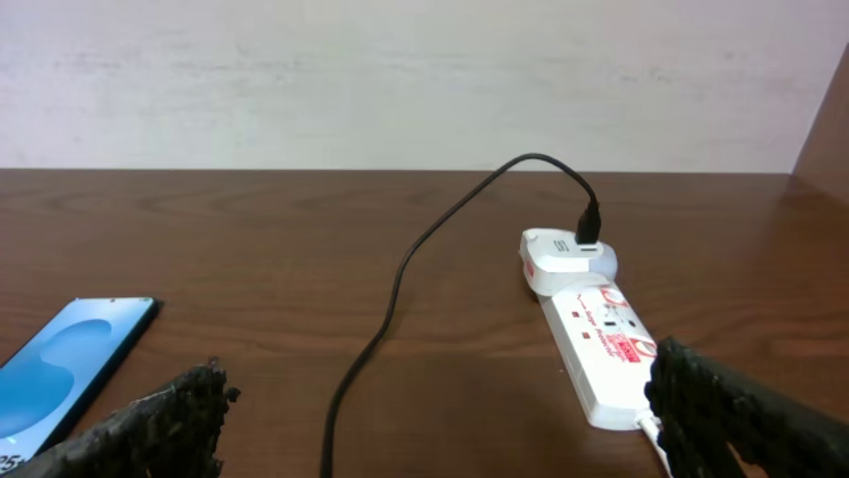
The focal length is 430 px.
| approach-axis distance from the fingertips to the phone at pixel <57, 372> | 15.5cm |
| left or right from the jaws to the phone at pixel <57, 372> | left |
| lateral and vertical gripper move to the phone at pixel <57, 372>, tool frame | left 25.1cm and down 13.5cm |
